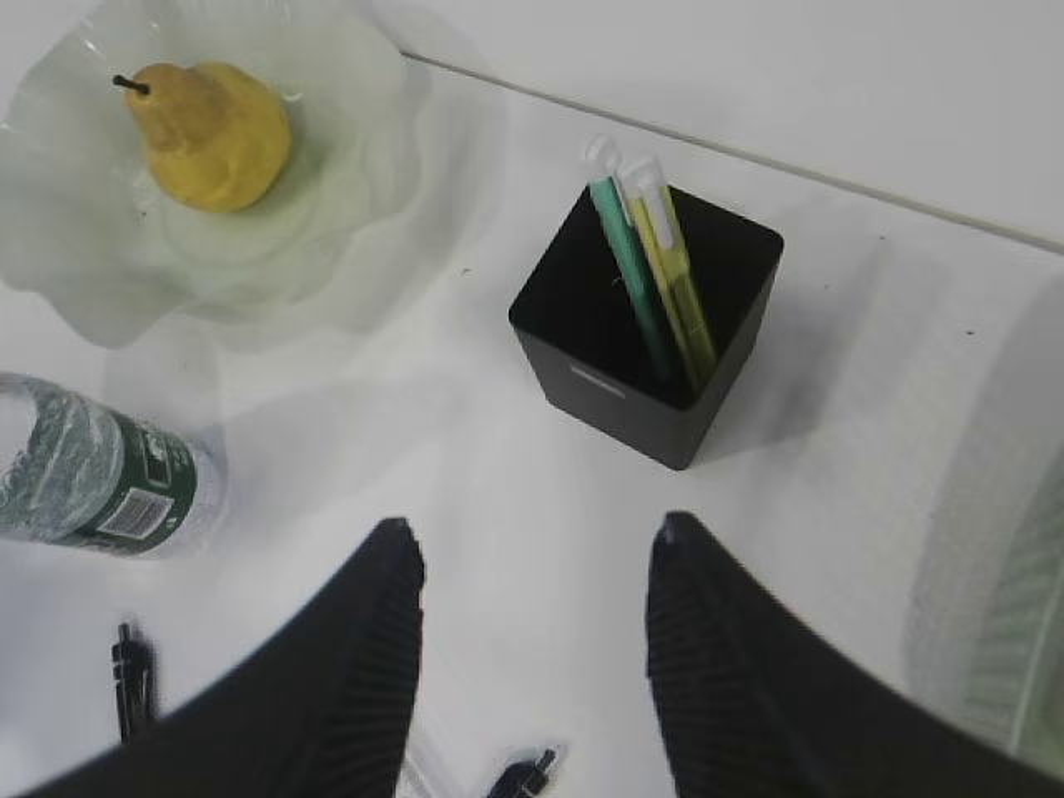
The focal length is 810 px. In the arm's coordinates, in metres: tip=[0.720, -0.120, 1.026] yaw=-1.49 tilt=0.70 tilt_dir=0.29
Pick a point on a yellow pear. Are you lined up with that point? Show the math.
Yellow pear: pixel (216, 132)
Spot straight below the gripper: (617, 561)
Gap right in the picture: about -0.182 m
Gap up in the picture: about 0.204 m
Picture right, in the arm's axes = (cos(yaw), sin(yaw)) = (cos(-1.49), sin(-1.49)) = (0.081, -0.997)
Picture up, in the arm's axes = (-sin(yaw), cos(yaw)) = (0.997, 0.081)
Move = gap right * picture right + gap up * picture up = -0.182 * (0.081, -0.997) + 0.204 * (0.997, 0.081) = (0.189, 0.198) m
Target = tip + move = (0.720, -0.120) + (0.189, 0.198) = (0.909, 0.078) m
Length of the move = sqrt(0.189^2 + 0.198^2) = 0.274 m
Lined up (within 0.02 m)? 0.274 >= 0.02, so no
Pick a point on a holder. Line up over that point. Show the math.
Holder: pixel (571, 315)
Spot straight below the gripper: (617, 561)
Gap right in the picture: about -0.012 m
Gap up in the picture: about 0.095 m
Picture right, in the arm's axes = (cos(yaw), sin(yaw)) = (cos(-1.49), sin(-1.49)) = (0.081, -0.997)
Picture up, in the arm's axes = (-sin(yaw), cos(yaw)) = (0.997, 0.081)
Move = gap right * picture right + gap up * picture up = -0.012 * (0.081, -0.997) + 0.095 * (0.997, 0.081) = (0.094, 0.020) m
Target = tip + move = (0.720, -0.120) + (0.094, 0.020) = (0.814, -0.100) m
Length of the move = sqrt(0.094^2 + 0.020^2) = 0.096 m
Lined up to begin with (within 0.02 m)? 0.096 >= 0.02, so no
